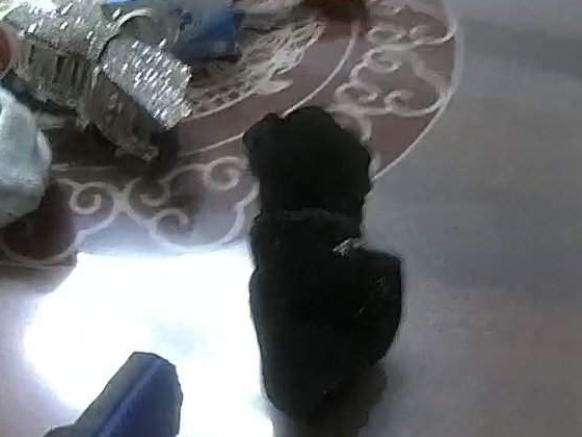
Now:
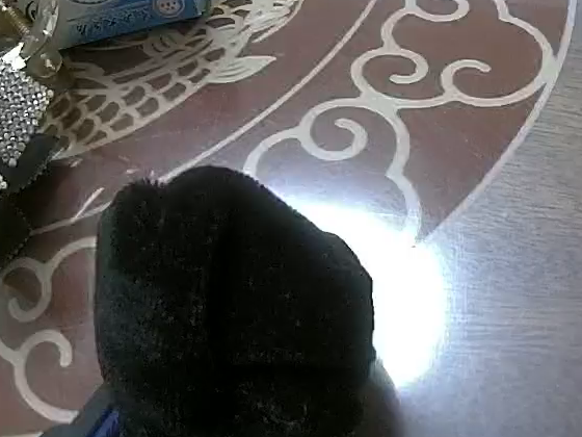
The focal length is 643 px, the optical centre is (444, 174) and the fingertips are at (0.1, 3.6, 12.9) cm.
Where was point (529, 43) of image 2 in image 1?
[431, 88]
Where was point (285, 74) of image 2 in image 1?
[297, 92]
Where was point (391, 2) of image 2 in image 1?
[355, 59]
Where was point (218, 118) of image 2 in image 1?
[261, 112]
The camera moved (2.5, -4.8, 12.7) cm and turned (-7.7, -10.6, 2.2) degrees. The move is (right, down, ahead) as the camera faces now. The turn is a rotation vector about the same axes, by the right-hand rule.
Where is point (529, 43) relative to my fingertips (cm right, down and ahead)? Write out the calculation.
Match in image 1: (431, 88)
Lens distortion: small
Without the rotation = (431, 88) rotated by (7.7, 10.6, -2.2) degrees = (547, -6)
Parallax in y = -6 - 43 = -49 px
Pixels from centre = -6 - 174 = -180 px
Depth = (focal length * move down - pixels from centre * move ahead) / parallax = (643 * (-4.8) - (-180) * 12.7) / (-49) = (-3086.4 - (-2286)) / (-49) = -800.4 / (-49) = 16.3 cm
Right of the camera = (x - centre x) * depth / focal length = (529 - 444) * 16.3 / 643 = 2.2 cm
Down from the camera = (y - centre y) * depth / focal length = (43 - 174) * 16.3 / 643 = -3.3 cm
From the fingertips = (right, down, depth) - fingertips = (2.2, -3.3, 16.3) - (0.1, 3.6, 12.9) = (2.1, -6.9, 3.4) cm
Would the fingertips close on that exact spot? no
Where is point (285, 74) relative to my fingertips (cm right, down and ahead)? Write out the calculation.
Match in image 1: (297, 92)
Lens distortion: small
Without the rotation = (297, 92) rotated by (7.7, 10.6, -2.2) degrees = (412, 9)
Parallax in x = 412 - 285 = 127 px
Pixels from centre = 412 - 444 = -32 px
Depth = (focal length * move right - pixels from centre * move ahead) / parallax = (643 * 2.5 - (-32) * 12.7) / 127 = (1607.5 - (-406.4)) / 127 = 2013.9 / 127 = 15.9 cm
Right of the camera: about -4.1 cm
Down from the camera: about -2.5 cm
From the fingertips = (right, down, depth) - fingertips = (-4.1, -2.5, 15.9) - (0.1, 3.6, 12.9) = (-4.2, -6.1, 3.0) cm
Would the fingertips close on that exact spot? no
